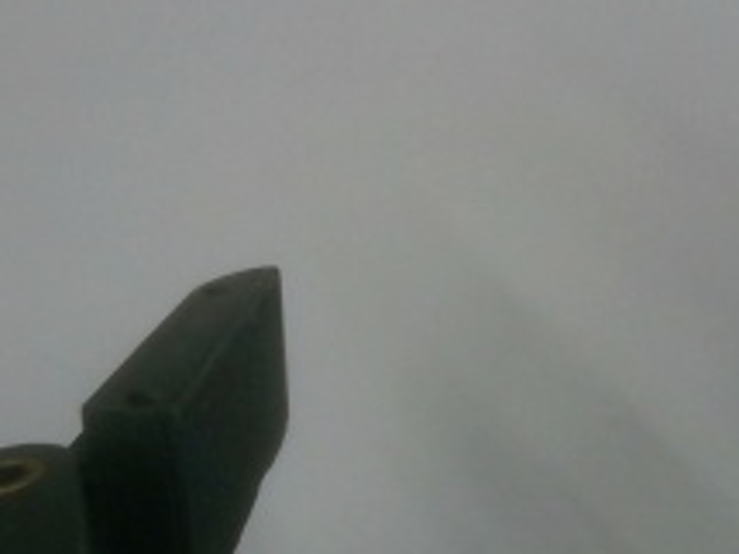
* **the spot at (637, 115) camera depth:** 19.9 cm
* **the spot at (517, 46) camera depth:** 21.3 cm
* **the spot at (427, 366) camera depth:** 17.9 cm
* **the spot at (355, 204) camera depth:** 19.9 cm
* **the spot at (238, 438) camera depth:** 8.5 cm
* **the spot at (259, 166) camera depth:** 20.8 cm
